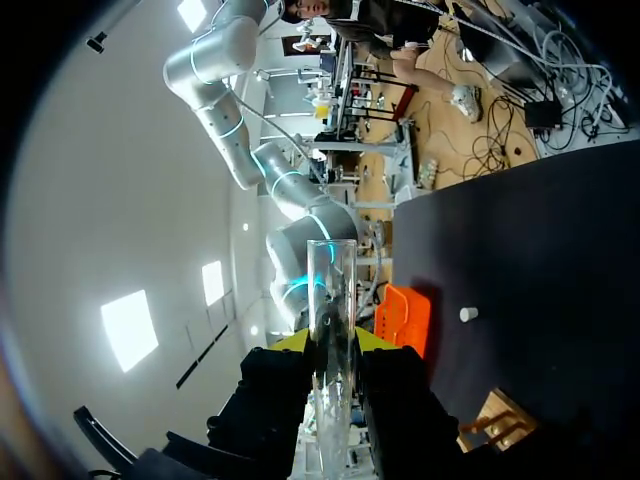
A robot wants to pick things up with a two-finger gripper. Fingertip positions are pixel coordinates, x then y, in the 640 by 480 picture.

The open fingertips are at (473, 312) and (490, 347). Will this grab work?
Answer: No

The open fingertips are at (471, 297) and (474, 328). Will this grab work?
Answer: Yes

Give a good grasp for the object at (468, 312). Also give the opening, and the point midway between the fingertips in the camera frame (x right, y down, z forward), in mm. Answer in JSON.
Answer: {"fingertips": [[471, 300], [474, 325]], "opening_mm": 42, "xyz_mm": [230, 101, 276]}

